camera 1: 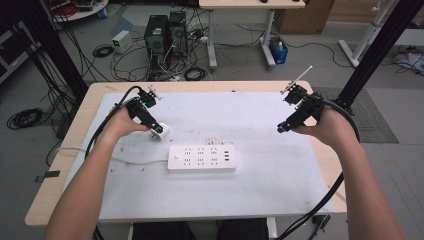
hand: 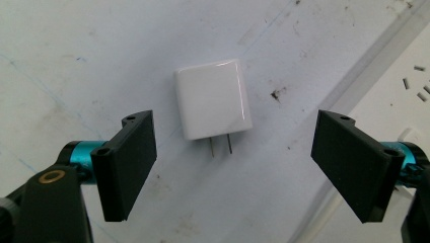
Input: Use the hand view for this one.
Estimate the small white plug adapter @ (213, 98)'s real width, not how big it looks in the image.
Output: 4.5 cm
